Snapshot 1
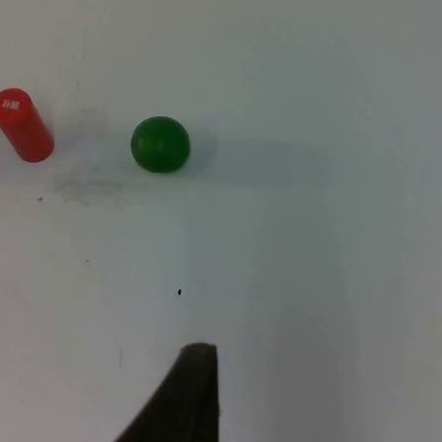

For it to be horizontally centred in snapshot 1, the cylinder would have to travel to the right.
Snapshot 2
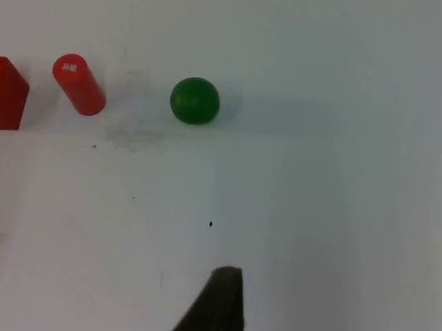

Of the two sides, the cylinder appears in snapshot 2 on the left.
